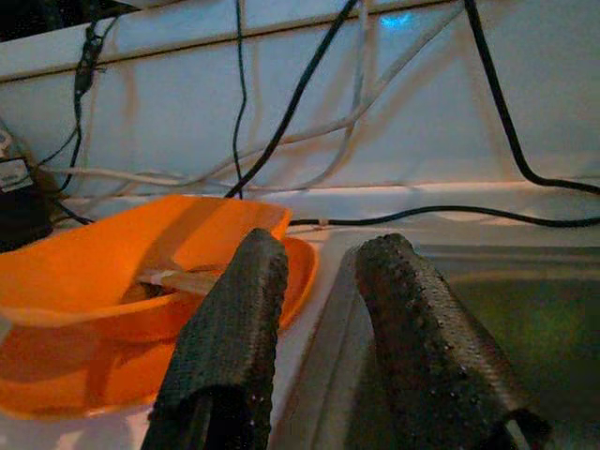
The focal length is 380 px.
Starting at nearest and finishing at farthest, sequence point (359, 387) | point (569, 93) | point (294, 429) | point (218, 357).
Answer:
1. point (218, 357)
2. point (294, 429)
3. point (359, 387)
4. point (569, 93)

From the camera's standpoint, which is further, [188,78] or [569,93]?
[188,78]

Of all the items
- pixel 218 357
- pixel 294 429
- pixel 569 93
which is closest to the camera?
pixel 218 357

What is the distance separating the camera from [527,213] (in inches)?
13.45

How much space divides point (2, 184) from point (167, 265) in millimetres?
281

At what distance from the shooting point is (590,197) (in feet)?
1.054

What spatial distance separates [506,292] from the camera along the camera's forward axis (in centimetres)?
28.6

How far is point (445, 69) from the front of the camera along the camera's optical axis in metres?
0.317

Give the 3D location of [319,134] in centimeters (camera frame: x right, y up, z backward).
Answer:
(1.9, 8.3, -35.9)

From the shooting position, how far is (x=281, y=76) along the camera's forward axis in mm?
355

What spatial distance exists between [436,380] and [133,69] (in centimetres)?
44.4

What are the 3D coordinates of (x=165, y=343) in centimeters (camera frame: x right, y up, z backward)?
(-8.9, -8.1, -25.1)

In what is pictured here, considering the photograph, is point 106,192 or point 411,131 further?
point 106,192

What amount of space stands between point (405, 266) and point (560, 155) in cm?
32.3

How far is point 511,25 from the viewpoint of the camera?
11.53 inches

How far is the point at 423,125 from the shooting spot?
0.345m

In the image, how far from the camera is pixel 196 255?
0.332m

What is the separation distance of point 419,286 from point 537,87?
314mm

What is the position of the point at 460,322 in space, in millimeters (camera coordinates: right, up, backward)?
(28, -17, -65)

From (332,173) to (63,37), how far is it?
32.9 cm

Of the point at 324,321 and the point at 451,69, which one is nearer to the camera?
the point at 324,321

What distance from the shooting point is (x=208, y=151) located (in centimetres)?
41.5

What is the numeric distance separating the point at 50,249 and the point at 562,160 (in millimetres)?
430
